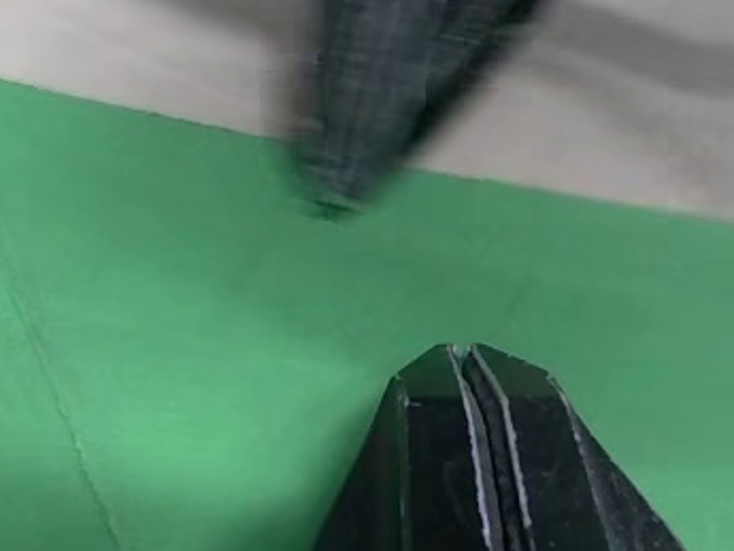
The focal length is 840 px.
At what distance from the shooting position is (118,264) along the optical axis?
0.368 ft

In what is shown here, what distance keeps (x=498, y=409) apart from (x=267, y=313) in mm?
43

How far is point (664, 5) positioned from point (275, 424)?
0.379 feet

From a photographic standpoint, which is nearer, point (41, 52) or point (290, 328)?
point (290, 328)

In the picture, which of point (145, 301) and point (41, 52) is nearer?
point (145, 301)

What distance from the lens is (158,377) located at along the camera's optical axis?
10.3cm

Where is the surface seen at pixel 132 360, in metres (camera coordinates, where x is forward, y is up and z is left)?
(0.104, -0.011, 0.029)

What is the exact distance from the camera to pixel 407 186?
0.12m

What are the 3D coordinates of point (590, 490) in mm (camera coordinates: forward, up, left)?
(67, -18, -18)

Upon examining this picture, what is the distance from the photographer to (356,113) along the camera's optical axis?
0.11 metres

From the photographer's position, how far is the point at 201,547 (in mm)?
91

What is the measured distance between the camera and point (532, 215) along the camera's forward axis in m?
0.12

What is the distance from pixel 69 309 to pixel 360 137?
44 millimetres

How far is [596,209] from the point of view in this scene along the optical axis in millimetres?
124

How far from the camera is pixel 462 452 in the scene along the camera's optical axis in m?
0.07

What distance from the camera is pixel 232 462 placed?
9.7 centimetres

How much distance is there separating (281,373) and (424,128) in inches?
1.56

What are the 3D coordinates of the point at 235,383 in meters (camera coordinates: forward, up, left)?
(0.103, -0.013, 0.016)

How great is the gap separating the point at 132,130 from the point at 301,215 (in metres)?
0.03

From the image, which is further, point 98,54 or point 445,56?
point 98,54
